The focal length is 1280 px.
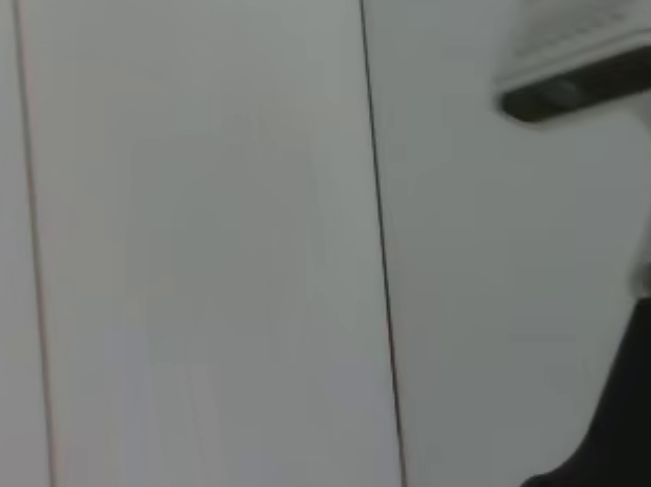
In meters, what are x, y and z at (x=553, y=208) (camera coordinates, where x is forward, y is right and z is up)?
(0.941, 0.168, 0.026)

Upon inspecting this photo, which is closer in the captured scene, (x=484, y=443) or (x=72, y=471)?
(x=72, y=471)

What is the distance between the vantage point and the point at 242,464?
0.777m

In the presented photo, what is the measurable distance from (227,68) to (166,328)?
18.4cm

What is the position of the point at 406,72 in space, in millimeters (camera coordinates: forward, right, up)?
(987, 63, 133)

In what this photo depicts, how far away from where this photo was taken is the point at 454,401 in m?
0.965

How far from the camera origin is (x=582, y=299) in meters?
0.931

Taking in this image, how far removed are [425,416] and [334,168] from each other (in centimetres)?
20.3

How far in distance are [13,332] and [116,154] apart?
0.130 m

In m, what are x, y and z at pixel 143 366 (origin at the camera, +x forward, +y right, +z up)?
(0.696, -0.098, -0.066)

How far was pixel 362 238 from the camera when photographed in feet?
3.157

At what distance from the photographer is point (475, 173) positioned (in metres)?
0.964

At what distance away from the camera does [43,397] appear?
62.0cm

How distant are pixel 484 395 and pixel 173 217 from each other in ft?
1.077

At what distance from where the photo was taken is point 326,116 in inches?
36.56

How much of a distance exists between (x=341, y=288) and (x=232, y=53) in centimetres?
20.0

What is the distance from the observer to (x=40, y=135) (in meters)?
0.638

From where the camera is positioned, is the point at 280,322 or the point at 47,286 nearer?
the point at 47,286

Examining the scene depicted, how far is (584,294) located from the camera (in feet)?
3.051

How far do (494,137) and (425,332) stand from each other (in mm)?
158
